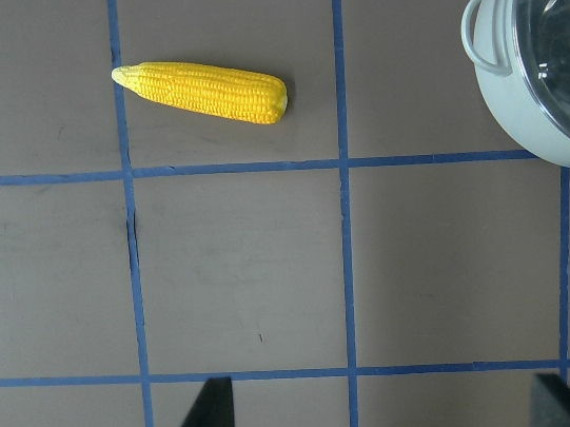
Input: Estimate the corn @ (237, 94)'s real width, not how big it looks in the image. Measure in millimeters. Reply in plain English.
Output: Measured across, the corn @ (237, 94) comes to 46 millimeters.
